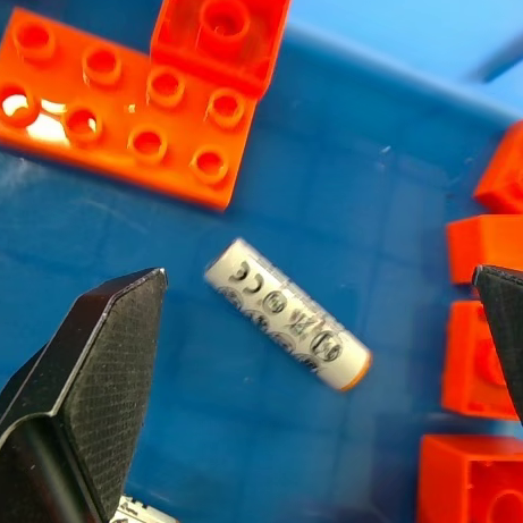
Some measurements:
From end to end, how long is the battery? 51mm
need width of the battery 15mm
